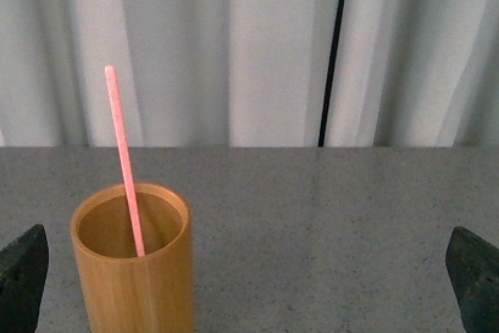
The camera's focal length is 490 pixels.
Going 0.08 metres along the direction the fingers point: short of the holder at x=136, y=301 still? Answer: Yes
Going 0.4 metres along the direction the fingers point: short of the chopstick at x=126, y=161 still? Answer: No
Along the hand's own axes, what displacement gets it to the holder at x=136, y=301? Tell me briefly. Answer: Move 49 millimetres left, 184 millimetres down and 141 millimetres forward.
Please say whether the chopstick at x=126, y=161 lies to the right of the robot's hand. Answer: No
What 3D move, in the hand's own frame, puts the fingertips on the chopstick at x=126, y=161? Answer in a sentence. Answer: Move the gripper 61 millimetres left, 127 millimetres down and 220 millimetres forward.
